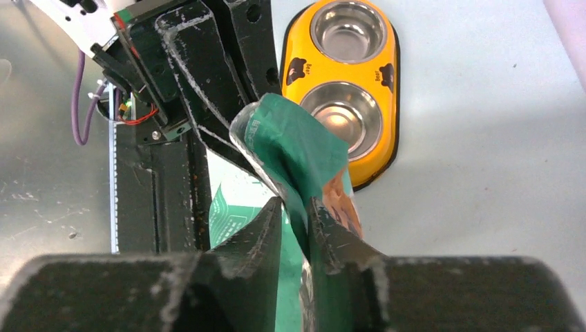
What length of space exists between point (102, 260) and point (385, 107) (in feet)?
1.618

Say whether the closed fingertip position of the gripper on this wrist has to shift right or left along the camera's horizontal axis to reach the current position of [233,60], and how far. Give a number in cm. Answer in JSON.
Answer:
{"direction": "left", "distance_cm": 3.0}

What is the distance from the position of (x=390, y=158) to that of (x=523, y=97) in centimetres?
28.9

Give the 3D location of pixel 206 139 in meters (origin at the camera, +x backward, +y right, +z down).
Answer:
(-0.188, -0.056, -0.018)

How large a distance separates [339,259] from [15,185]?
0.616 meters

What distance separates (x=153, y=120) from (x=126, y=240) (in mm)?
200

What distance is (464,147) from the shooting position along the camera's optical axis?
1.697 feet

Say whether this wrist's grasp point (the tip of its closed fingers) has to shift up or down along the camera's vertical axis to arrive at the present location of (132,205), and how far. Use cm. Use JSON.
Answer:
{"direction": "down", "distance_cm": 4.3}

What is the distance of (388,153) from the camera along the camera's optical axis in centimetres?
49.2

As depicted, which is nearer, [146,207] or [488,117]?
[146,207]

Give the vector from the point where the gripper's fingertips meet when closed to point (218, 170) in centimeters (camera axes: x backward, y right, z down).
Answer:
(-35.1, -12.9, -1.2)

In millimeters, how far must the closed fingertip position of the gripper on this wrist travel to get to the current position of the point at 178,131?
100

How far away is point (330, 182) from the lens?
0.174 m

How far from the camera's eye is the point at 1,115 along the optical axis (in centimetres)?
50.7

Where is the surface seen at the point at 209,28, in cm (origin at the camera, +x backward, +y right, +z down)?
(-12.3, -3.6, -5.8)

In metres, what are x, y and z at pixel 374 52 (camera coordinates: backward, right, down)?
(-0.510, 0.137, -0.197)

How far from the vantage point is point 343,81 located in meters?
0.489

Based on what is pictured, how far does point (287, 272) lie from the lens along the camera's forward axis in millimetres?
168

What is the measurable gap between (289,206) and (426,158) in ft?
1.428

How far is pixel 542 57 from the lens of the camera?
0.567 m

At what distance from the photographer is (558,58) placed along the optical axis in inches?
22.34

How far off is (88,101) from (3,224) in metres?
0.233

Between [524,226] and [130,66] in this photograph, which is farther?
[524,226]

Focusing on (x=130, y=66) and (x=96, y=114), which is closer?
(x=130, y=66)

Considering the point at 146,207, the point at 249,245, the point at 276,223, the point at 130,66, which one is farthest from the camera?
the point at 146,207

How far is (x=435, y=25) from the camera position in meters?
0.580

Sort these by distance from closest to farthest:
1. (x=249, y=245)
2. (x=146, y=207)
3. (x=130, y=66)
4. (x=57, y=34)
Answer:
1. (x=249, y=245)
2. (x=130, y=66)
3. (x=146, y=207)
4. (x=57, y=34)
